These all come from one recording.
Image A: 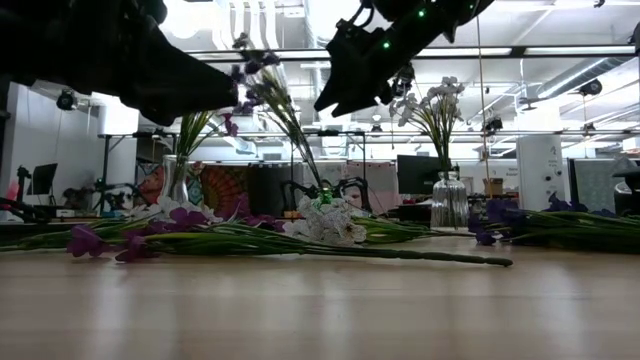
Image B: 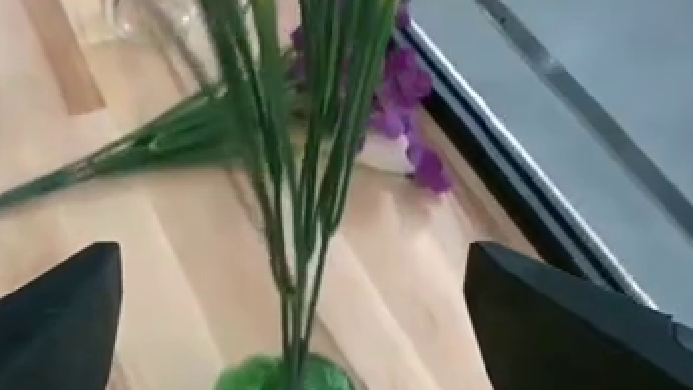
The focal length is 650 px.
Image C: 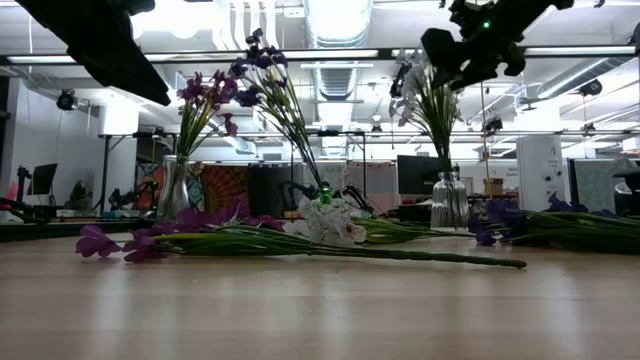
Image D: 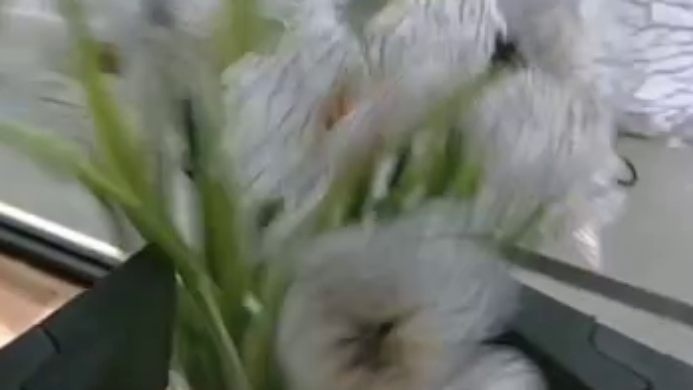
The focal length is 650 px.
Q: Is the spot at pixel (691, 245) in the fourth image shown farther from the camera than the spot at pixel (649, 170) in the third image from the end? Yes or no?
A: Yes.
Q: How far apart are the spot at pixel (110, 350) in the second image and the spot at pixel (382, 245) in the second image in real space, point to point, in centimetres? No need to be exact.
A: 27 cm.
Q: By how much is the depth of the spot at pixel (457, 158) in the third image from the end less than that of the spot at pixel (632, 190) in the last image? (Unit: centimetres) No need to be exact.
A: 173 cm.
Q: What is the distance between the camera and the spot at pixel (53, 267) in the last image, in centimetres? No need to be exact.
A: 41 cm.
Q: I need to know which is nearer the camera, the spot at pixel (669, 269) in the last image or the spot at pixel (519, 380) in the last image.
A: The spot at pixel (519, 380) in the last image.
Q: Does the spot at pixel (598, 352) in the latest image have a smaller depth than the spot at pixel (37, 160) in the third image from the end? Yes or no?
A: Yes.
